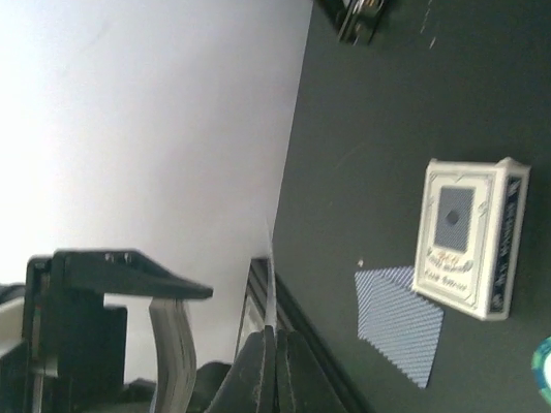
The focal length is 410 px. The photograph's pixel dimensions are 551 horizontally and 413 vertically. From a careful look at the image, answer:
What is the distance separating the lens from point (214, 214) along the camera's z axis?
2.223 feet

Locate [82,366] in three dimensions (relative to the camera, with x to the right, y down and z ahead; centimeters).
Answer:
(-11.4, 9.4, 23.3)

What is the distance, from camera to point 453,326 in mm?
276

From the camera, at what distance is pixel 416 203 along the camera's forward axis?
0.323m

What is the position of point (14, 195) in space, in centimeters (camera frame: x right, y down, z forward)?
(-38.0, -1.6, 57.5)

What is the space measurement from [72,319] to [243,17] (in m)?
0.506

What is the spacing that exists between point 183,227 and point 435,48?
476 mm

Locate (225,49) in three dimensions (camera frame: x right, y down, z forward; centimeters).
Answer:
(-7.4, -23.3, 59.9)

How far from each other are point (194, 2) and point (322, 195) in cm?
33.3

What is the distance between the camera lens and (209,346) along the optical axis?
0.762m

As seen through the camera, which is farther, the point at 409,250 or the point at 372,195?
the point at 372,195

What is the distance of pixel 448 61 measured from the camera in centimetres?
30.0

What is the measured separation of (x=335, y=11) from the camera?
16.59 inches

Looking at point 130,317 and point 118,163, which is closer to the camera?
point 118,163

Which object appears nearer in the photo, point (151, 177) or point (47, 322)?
point (47, 322)

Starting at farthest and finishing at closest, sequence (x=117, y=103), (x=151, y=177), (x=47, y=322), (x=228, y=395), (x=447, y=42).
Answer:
1. (x=151, y=177)
2. (x=117, y=103)
3. (x=447, y=42)
4. (x=47, y=322)
5. (x=228, y=395)

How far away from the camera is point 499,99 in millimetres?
255

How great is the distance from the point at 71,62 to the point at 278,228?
37.2 centimetres

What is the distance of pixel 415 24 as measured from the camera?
0.340 metres

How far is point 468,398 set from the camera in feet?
0.851

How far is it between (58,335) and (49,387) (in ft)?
0.112

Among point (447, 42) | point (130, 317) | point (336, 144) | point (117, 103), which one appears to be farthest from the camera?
point (130, 317)

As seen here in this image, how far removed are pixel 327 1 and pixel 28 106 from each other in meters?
0.418
